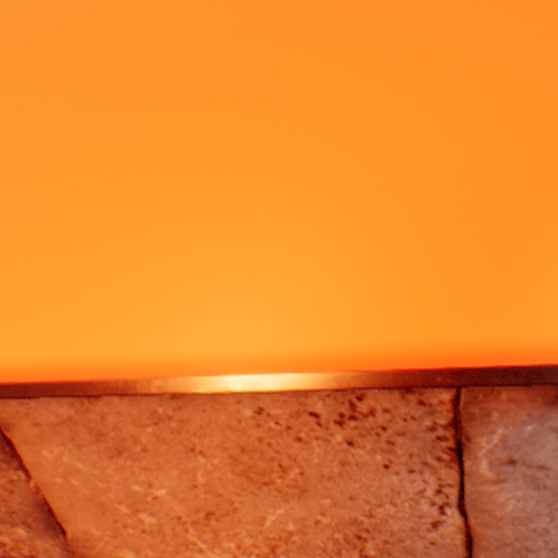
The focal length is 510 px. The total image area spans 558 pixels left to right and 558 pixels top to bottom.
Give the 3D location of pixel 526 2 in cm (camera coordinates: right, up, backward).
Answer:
(56, 63, -108)

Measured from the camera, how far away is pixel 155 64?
137cm

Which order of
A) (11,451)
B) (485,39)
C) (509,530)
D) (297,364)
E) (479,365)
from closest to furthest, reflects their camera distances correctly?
(485,39) < (479,365) < (297,364) < (509,530) < (11,451)

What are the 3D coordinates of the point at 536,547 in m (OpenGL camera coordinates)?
(1.11, -1.15, -2.08)

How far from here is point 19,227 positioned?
173 cm

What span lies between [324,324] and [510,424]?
84cm

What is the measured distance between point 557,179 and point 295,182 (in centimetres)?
70

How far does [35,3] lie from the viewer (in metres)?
1.37

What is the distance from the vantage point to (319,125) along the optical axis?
1.33 meters

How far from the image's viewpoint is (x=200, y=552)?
2649 mm

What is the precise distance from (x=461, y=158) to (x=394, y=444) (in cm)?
122

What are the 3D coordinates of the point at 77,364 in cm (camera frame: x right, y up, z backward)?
(-71, -31, -197)

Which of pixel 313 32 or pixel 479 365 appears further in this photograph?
pixel 479 365

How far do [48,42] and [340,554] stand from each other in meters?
2.32

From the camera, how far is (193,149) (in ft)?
4.76

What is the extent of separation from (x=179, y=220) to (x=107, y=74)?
1.41 feet

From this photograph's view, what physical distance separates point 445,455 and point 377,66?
150 centimetres

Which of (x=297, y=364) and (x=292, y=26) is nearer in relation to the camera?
(x=292, y=26)

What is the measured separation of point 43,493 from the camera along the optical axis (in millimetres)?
2693

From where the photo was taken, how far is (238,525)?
248cm

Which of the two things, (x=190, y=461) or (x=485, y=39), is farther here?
(x=190, y=461)

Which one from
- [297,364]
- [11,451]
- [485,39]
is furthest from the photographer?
[11,451]

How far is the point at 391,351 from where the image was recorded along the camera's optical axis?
1.61 metres
